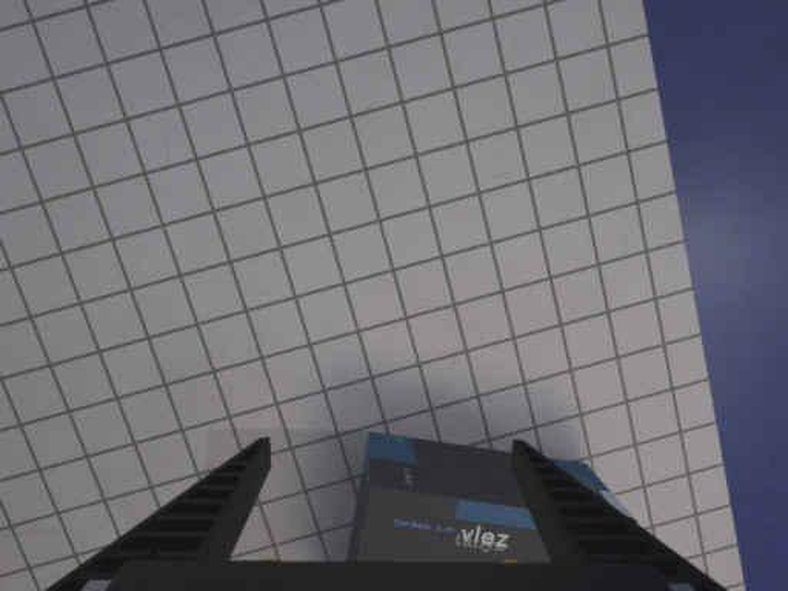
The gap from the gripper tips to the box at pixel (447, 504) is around 5.9 in.
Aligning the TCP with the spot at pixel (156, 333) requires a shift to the left.
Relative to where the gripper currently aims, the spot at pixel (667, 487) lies 7.5 in to the right and 4.9 in down.
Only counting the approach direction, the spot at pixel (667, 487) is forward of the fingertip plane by 7.5 in.
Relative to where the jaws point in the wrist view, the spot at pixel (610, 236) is 1.9 in up.
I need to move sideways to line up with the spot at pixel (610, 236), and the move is 5.4 in to the right.
